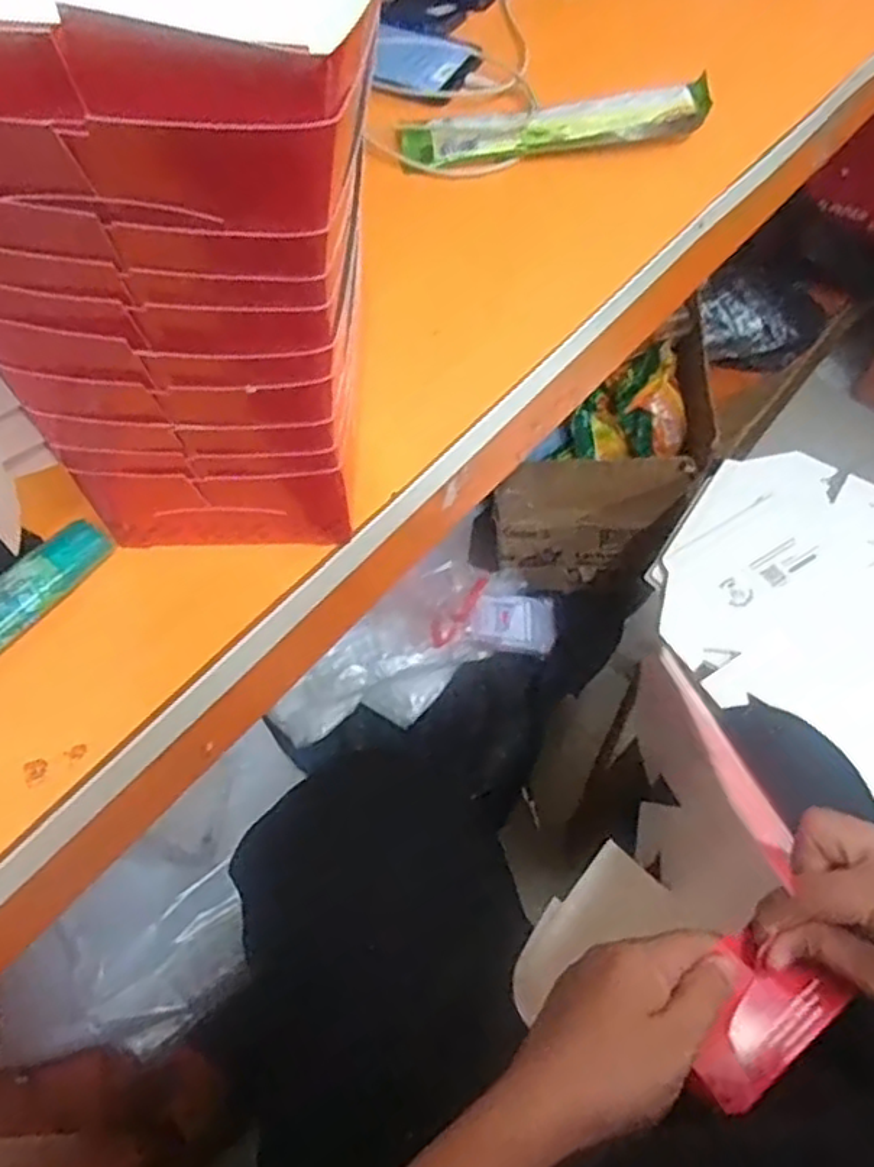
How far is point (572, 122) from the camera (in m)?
0.541
